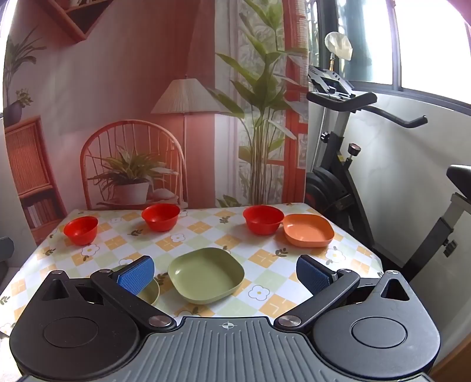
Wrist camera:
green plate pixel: <206, 275>
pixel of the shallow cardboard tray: not found
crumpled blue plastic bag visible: no
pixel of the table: <347, 259>
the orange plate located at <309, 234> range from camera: 615mm
